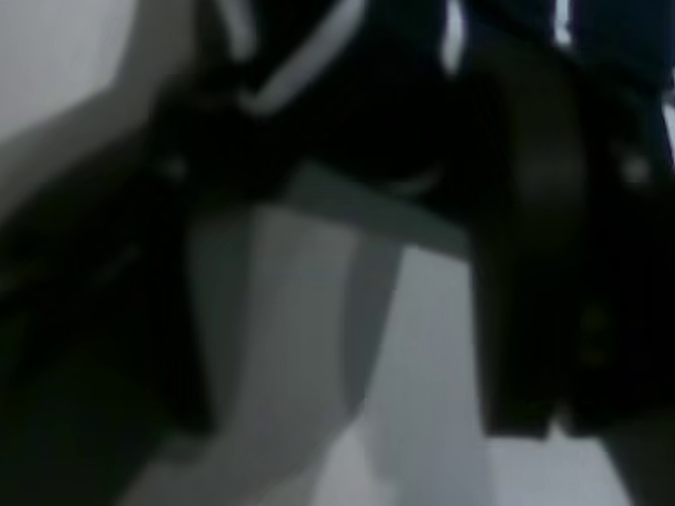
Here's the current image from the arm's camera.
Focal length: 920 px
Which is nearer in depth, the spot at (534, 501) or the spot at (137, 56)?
the spot at (137, 56)

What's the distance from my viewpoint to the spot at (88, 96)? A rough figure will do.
approx. 11 cm

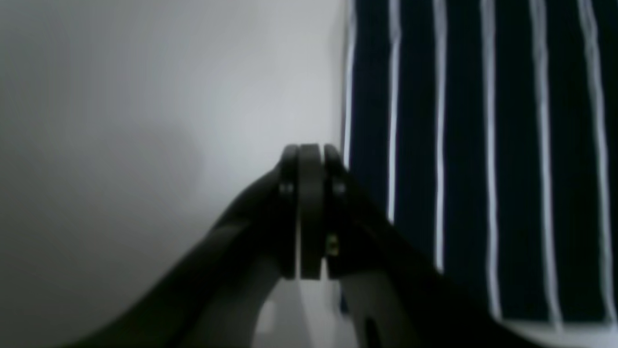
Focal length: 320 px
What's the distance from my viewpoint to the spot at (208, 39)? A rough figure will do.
approx. 22 cm

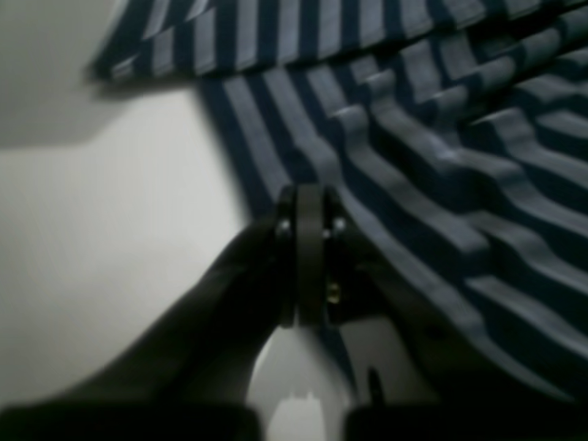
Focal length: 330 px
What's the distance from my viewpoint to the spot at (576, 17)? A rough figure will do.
approx. 21 cm

